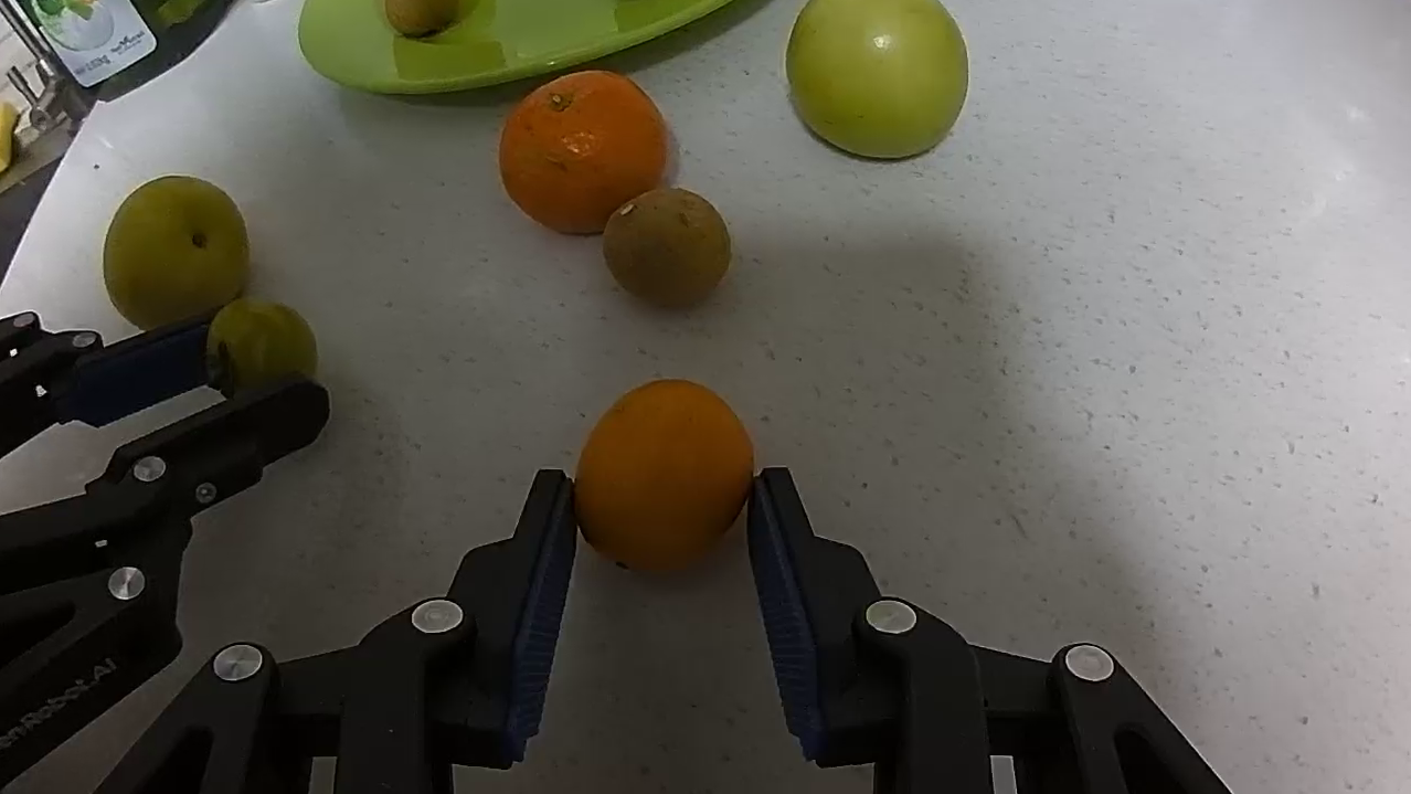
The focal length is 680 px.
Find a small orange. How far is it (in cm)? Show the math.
Position in the image: (666, 464)
Endpoints: (614, 559), (711, 392)
Size in pixels = sqrt((711 - 614)^2 + (559 - 392)^2) = 193 px
Real size ≈ 3.4 cm
Distance = focal length * real size / size in pixels = 680 * 3.4 / 193 = 12.0 cm
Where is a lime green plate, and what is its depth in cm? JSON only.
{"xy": [538, 6], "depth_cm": 23.6}
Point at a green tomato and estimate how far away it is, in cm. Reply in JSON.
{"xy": [874, 51], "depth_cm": 14.8}
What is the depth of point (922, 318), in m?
0.149
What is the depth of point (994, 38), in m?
0.198
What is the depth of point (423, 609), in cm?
7.5
